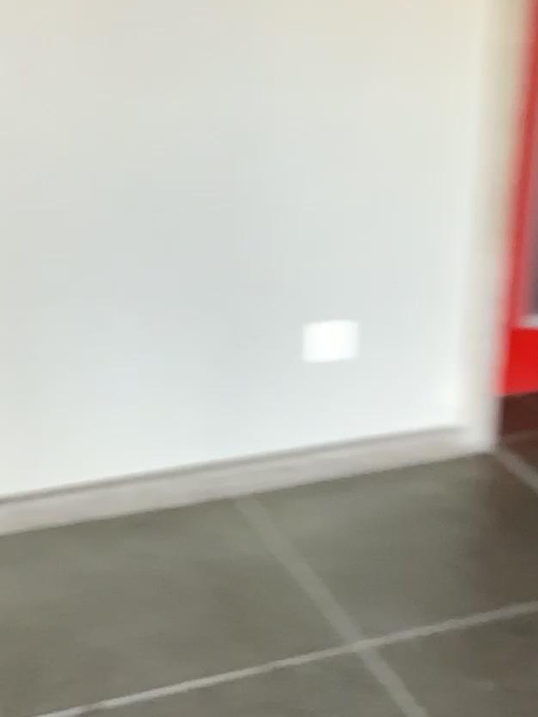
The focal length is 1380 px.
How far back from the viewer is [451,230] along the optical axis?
3087mm

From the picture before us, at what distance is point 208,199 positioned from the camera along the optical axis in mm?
2854

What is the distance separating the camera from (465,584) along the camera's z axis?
2.76 meters

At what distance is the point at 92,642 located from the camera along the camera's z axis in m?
2.54

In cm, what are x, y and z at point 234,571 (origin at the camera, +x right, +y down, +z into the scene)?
(-7, 43, 279)

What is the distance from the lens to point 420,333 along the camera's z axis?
3.17 meters

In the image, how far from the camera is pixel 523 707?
2.38 meters

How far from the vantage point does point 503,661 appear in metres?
2.51

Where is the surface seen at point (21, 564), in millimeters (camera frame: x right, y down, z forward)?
(-495, 416, 2793)

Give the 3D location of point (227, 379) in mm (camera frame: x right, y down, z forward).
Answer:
(-90, 45, 3027)

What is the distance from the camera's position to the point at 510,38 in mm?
2949

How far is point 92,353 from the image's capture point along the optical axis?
2.89m
